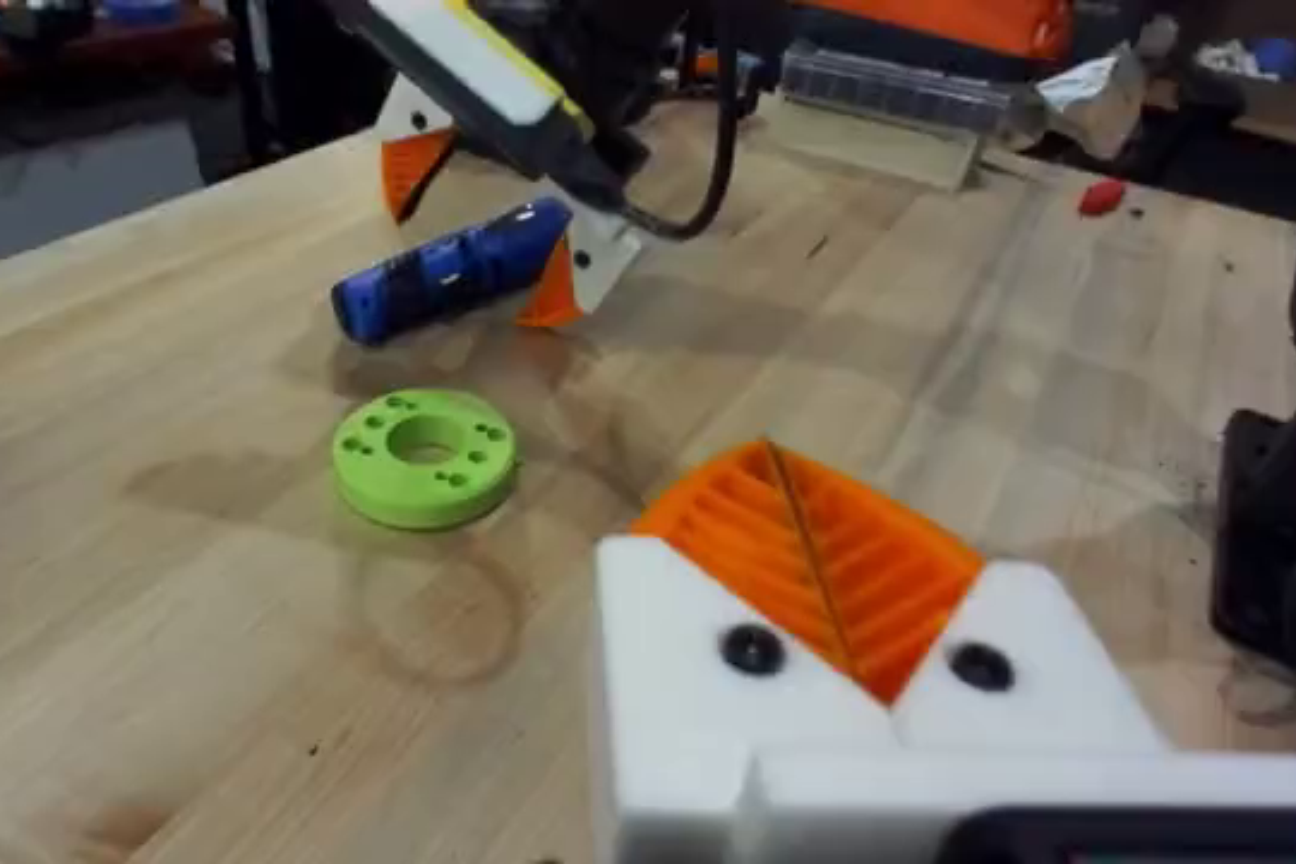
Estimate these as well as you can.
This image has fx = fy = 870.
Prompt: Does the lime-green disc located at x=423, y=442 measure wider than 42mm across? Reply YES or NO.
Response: YES.

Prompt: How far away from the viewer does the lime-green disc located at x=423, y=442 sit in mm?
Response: 444mm.

